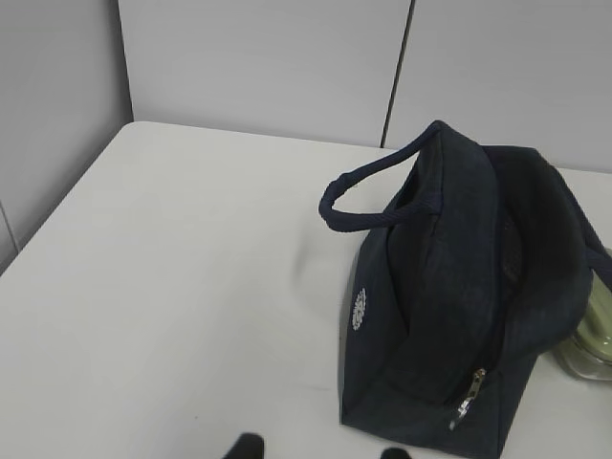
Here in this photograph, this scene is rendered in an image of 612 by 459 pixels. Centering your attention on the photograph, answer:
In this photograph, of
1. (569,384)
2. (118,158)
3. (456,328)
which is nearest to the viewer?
(456,328)

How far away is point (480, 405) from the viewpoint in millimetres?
321

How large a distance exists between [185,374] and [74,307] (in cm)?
12.7

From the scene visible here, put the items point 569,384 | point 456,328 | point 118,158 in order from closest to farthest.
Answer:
1. point 456,328
2. point 569,384
3. point 118,158

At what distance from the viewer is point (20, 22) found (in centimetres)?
46.5

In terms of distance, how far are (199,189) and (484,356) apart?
372 mm

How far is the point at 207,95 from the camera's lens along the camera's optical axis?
2.184 ft

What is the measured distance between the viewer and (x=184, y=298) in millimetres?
448

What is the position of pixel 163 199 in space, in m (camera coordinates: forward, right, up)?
(0.536, -0.166, 0.020)

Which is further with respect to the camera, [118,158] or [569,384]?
[118,158]

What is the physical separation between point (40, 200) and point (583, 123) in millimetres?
692

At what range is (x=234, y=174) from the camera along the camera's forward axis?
57.2cm

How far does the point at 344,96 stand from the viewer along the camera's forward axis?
64.3 cm

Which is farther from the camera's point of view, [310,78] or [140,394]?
[310,78]

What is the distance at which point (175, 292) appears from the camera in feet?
1.485

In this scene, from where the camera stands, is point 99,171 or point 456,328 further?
point 99,171

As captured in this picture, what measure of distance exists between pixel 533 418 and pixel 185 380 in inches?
11.42

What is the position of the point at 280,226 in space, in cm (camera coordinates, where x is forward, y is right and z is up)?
(51.9, -3.1, -1.0)

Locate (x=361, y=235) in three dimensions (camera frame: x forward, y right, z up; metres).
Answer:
(0.514, 0.058, -0.021)

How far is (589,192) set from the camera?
2.112 feet

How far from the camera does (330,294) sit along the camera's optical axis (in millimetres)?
462

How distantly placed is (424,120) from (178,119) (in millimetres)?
357

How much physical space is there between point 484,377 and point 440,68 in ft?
1.411
